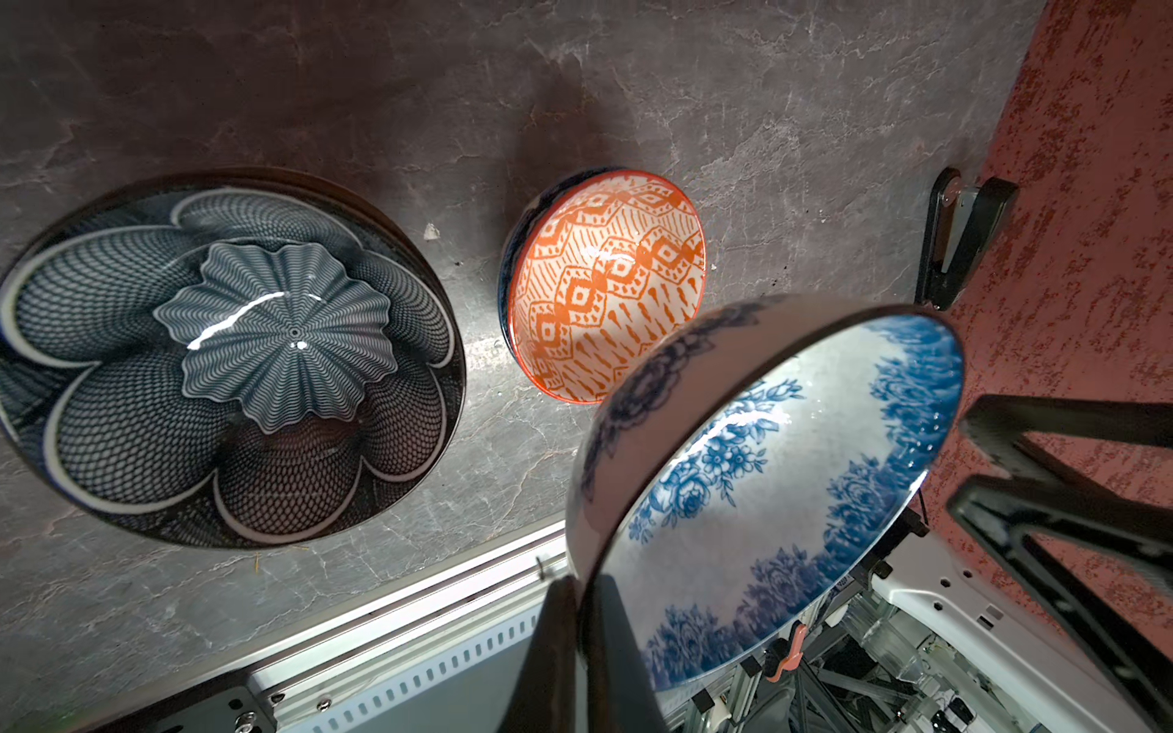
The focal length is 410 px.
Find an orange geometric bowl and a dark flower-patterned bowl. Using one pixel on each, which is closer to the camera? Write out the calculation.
Orange geometric bowl: at (605, 281), depth ≈ 26.2 cm
Dark flower-patterned bowl: at (234, 355), depth ≈ 15.3 cm
Depths: 15.3 < 26.2
Answer: dark flower-patterned bowl
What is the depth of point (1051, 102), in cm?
44.4
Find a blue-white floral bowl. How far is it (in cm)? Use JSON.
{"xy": [759, 451], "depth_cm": 15.4}
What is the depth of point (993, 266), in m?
0.512
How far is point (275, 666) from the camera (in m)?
0.288
